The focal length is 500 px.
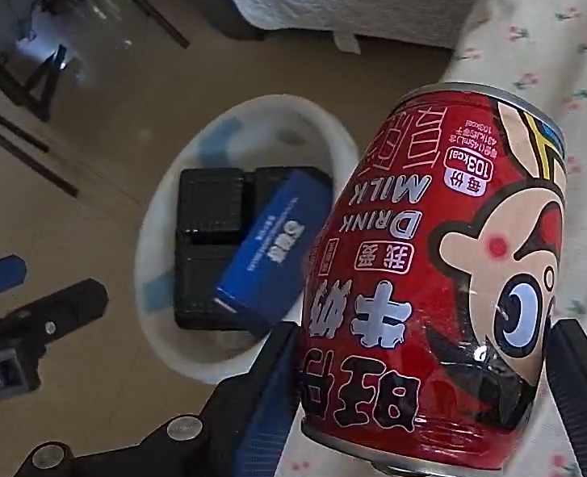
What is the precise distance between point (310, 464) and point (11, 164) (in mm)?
1746

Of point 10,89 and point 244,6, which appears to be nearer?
point 244,6

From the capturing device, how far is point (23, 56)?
2.160m

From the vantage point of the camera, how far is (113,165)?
1085 mm

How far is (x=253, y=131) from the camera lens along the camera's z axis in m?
0.360

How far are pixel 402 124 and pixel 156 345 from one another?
0.834ft

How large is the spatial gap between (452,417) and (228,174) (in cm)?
27.8

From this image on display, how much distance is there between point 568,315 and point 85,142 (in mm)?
1282

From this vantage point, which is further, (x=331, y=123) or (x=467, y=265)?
(x=331, y=123)

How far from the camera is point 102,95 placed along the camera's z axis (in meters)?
1.299

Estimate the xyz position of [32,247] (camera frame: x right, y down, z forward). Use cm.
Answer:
(-70.3, 3.4, 119.7)

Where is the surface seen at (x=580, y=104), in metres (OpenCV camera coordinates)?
(0.132, -0.063, 0.200)

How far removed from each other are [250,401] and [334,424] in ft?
0.059

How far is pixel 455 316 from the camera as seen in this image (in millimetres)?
89

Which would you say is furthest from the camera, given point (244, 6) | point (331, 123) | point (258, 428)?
point (244, 6)

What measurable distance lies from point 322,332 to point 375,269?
0.018 meters

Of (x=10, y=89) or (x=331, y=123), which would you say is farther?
(x=10, y=89)

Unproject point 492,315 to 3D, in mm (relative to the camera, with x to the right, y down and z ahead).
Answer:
(38, 15, 90)

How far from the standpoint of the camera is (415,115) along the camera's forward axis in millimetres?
111

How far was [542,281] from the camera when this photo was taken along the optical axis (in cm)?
9.5

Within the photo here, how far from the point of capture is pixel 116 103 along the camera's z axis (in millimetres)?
1216

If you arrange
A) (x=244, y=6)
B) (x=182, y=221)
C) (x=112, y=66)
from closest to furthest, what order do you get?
(x=182, y=221), (x=244, y=6), (x=112, y=66)

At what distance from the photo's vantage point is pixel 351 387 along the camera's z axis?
93 millimetres
